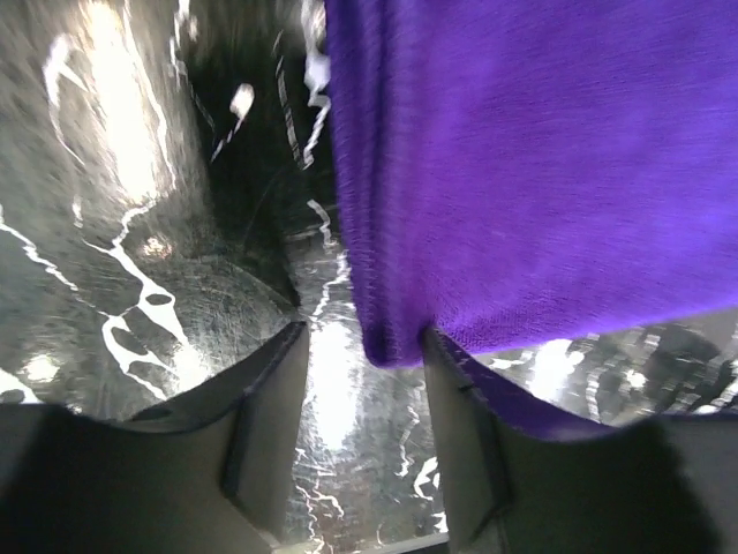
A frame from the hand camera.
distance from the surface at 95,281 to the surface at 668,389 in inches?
about 10.9 inches
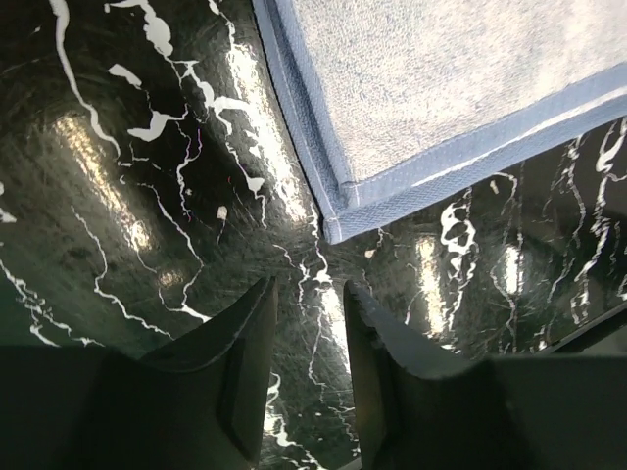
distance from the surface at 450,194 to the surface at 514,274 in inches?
about 4.4 inches
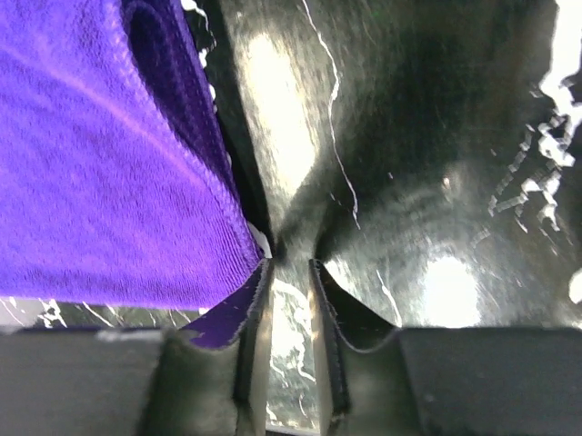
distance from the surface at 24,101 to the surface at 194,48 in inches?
about 3.1 inches
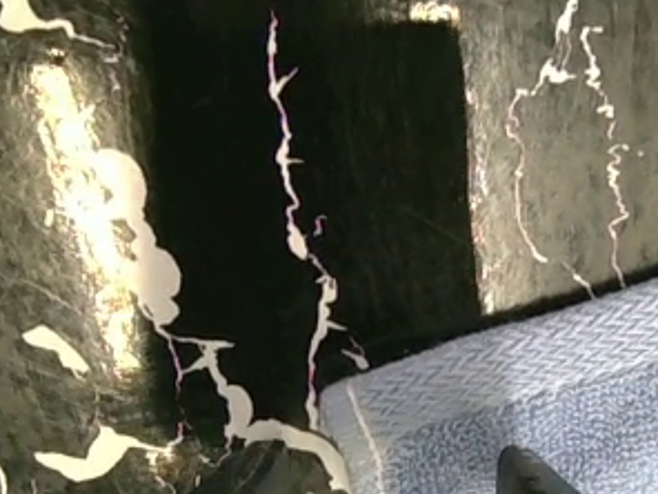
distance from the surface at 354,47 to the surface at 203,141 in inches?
about 1.0 inches
